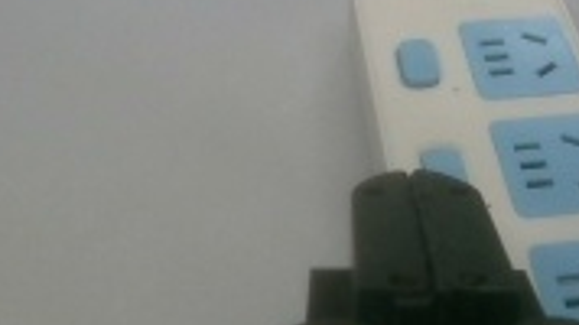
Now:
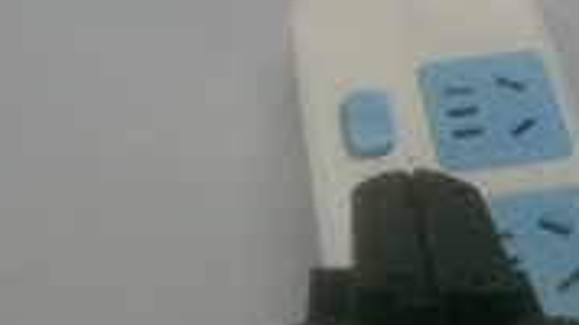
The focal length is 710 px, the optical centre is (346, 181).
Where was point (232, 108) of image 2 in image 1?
[295, 67]
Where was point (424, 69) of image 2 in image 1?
[464, 26]
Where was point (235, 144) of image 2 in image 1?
[298, 94]
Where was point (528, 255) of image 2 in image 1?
[554, 161]
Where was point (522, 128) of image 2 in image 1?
[545, 70]
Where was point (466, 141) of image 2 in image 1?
[500, 78]
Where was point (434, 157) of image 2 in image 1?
[474, 89]
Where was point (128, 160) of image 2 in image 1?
[206, 103]
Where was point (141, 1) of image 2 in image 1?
out of view
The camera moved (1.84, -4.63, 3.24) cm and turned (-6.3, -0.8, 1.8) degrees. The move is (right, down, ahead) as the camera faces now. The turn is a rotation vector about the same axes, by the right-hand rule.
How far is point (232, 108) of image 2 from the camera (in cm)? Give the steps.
In image 1: (295, 67)
Lens distortion: small
With the camera's turn undone = (295, 67) rotated by (6.3, 0.8, -1.8) degrees = (299, -13)
Parallax in y = -13 - 108 = -121 px
Pixels from centre = -13 - 181 = -194 px
Depth = (focal length · move down - pixels from centre · move ahead) / parallax = (710 · (-4.63) - (-194) · 3.24) / (-121) = (-3287.3 - (-628.56)) / (-121) = -2658.74 / (-121) = 22.0 cm
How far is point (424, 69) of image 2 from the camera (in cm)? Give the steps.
In image 1: (464, 26)
Lens distortion: small
With the camera's turn undone = (464, 26) rotated by (6.3, 0.8, -1.8) degrees = (472, -63)
Parallax in y = -63 - 69 = -132 px
Pixels from centre = -63 - 181 = -244 px
Depth = (focal length · move down - pixels from centre · move ahead) / parallax = (710 · (-4.63) - (-244) · 3.24) / (-132) = (-3287.3 - (-790.56)) / (-132) = -2496.74 / (-132) = 18.9 cm
